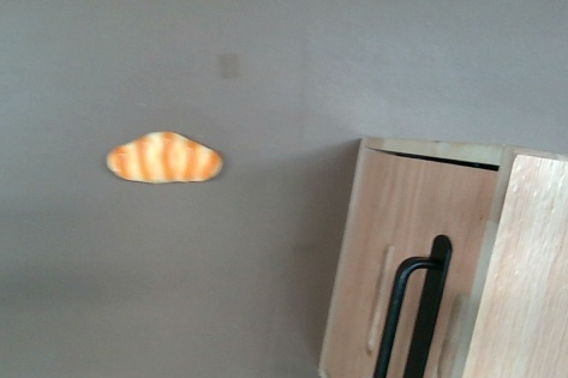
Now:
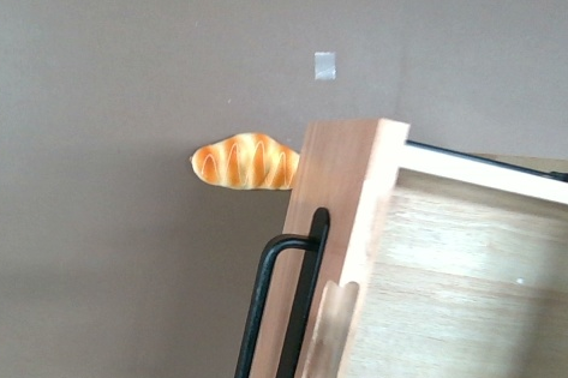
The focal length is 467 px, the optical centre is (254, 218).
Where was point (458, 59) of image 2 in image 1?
[359, 49]
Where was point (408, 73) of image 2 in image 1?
[311, 66]
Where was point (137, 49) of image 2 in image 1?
[55, 63]
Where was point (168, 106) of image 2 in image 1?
[87, 112]
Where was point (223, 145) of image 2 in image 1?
[134, 144]
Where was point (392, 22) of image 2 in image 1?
[290, 19]
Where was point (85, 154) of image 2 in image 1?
[18, 159]
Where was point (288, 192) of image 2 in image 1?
[204, 183]
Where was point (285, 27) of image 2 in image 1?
[187, 32]
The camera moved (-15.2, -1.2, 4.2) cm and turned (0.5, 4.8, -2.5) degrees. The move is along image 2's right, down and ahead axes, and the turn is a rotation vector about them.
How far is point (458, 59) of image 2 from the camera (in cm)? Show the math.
In image 1: (359, 49)
Lens distortion: small
Without the rotation = (359, 49) rotated by (-0.5, -4.8, 2.5) degrees = (325, 60)
Parallax in x = 325 - 458 = -133 px
Pixels from centre = 325 - 254 = 71 px
Depth = (focal length * move right - pixels from centre * move ahead) / parallax = (467 * (-15.2) - 71 * 4.2) / (-133) = (-7098.4 - 298.2) / (-133) = -7396.6 / (-133) = 55.6 cm
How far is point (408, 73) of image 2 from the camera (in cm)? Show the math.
In image 1: (311, 66)
Lens distortion: small
Without the rotation = (311, 66) rotated by (-0.5, -4.8, 2.5) degrees = (278, 73)
Parallax in x = 278 - 408 = -130 px
Pixels from centre = 278 - 254 = 24 px
Depth = (focal length * move right - pixels from centre * move ahead) / parallax = (467 * (-15.2) - 24 * 4.2) / (-130) = (-7098.4 - 100.8) / (-130) = -7199.2 / (-130) = 55.4 cm
